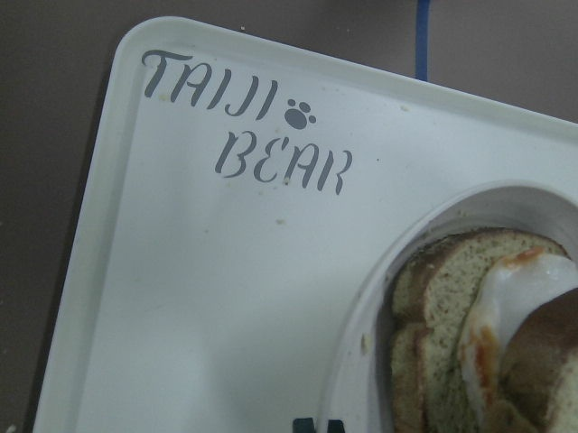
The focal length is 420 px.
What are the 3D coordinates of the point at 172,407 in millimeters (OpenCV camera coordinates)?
(-57, 92, 205)

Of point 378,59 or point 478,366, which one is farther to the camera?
point 378,59

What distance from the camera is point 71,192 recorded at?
215 mm

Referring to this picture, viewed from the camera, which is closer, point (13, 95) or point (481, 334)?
point (481, 334)

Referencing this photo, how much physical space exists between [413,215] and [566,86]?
0.648 ft

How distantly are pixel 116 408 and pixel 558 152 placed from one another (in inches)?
13.61

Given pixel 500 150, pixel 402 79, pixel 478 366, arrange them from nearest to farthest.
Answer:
1. pixel 478 366
2. pixel 402 79
3. pixel 500 150

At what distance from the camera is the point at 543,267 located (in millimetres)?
167

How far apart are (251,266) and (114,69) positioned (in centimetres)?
13.1

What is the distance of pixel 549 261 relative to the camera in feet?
0.56

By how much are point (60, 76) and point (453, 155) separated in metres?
0.25

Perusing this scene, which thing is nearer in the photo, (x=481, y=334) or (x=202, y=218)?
(x=481, y=334)

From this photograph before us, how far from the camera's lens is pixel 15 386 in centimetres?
18.9

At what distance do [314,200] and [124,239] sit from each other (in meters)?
0.11

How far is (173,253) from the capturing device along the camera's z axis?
0.22m

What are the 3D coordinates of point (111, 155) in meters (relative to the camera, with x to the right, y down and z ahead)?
(-0.094, -0.034, 0.223)

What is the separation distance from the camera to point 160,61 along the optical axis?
0.799 feet

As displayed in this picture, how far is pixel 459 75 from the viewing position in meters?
0.31

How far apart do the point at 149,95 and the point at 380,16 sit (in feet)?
0.58

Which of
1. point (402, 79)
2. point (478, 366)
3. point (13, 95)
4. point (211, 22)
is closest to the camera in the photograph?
point (478, 366)

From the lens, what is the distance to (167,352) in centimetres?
21.0

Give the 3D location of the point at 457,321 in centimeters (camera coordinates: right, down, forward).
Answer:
(6.6, 4.0, 16.5)

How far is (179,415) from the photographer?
0.673 feet
